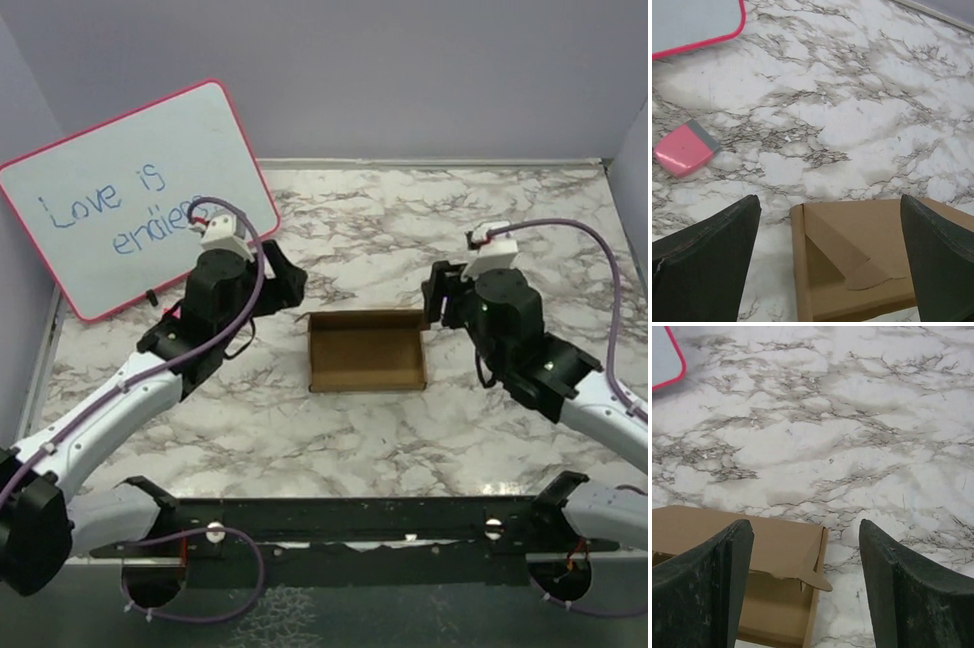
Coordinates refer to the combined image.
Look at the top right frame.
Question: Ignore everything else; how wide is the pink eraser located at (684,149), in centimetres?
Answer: 5 centimetres

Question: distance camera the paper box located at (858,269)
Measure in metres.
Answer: 0.21 metres

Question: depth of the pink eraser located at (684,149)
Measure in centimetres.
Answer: 29 centimetres

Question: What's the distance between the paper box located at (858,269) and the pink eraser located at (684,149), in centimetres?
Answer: 21 centimetres

